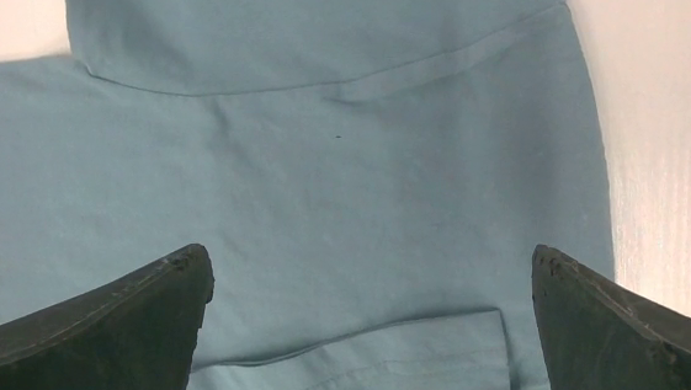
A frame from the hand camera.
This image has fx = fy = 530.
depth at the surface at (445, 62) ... 24 cm
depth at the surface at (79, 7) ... 28 cm
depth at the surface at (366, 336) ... 26 cm
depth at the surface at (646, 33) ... 22 cm
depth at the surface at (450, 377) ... 25 cm
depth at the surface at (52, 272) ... 30 cm
